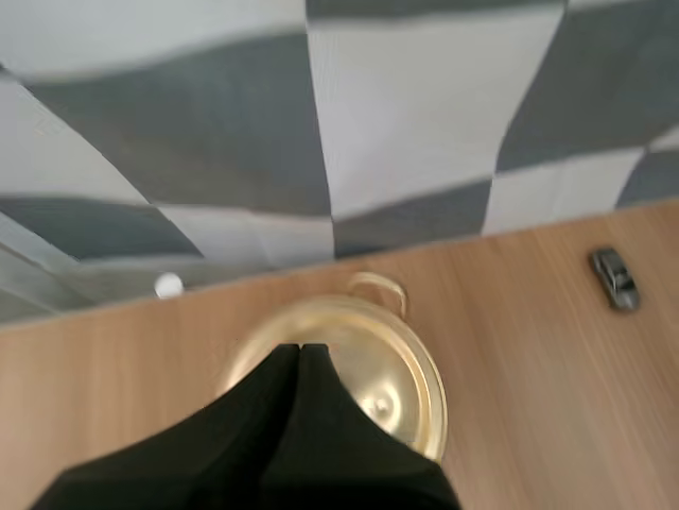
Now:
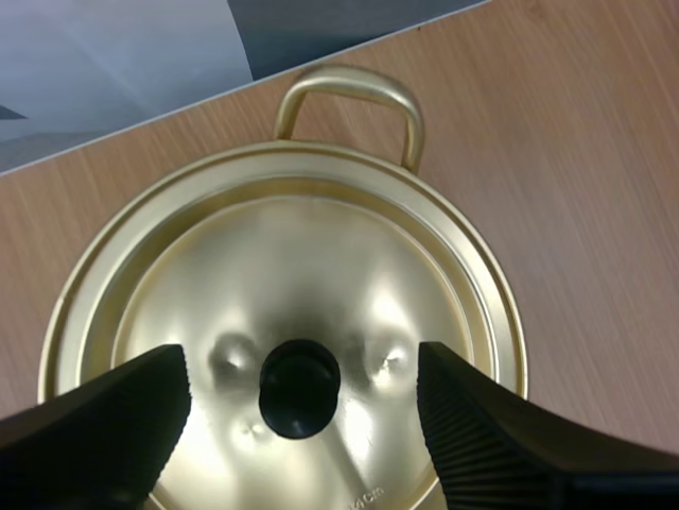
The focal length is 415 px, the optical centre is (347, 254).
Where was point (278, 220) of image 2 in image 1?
[338, 333]
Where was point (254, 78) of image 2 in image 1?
[336, 260]
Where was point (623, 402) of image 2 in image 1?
[533, 493]
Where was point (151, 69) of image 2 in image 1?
[285, 250]
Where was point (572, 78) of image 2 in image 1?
[512, 285]
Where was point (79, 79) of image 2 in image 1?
[249, 249]
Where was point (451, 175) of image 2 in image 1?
[435, 329]
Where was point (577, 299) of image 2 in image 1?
[506, 416]
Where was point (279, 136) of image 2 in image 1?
[347, 293]
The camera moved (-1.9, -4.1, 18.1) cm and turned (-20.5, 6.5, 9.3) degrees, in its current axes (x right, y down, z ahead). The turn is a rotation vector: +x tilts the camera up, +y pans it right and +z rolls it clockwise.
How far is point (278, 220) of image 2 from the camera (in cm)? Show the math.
Same point in image 1: (338, 333)
Lens distortion: small
Corrected for the turn = (338, 333) rotated by (20.5, -6.5, -9.3) degrees = (291, 188)
Shift in y = 188 − 220 = -32 px
Pixels from centre = 188 − 254 = -66 px
Depth = (focal length × move down − pixels from centre × move ahead) ÷ shift = (415 × (-4.1) − (-66) × 18.1) ÷ (-32) = (-1701.5 − (-1194.6)) ÷ (-32) = -506.9 ÷ (-32) = 15.8 cm
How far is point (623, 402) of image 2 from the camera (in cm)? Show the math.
Same point in image 1: (533, 493)
Lens distortion: small
Corrected for the turn = (533, 493) rotated by (20.5, -6.5, -9.3) degrees = (481, 294)
Shift in x = 481 − 623 = -142 px
Pixels from centre = 481 − 347 = 134 px
Depth = (focal length × move right − pixels from centre × move ahead) ÷ shift = (415 × (-1.9) − 134 × 18.1) ÷ (-142) = (-788.5 − 2425.4) ÷ (-142) = -3213.9 ÷ (-142) = 22.6 cm
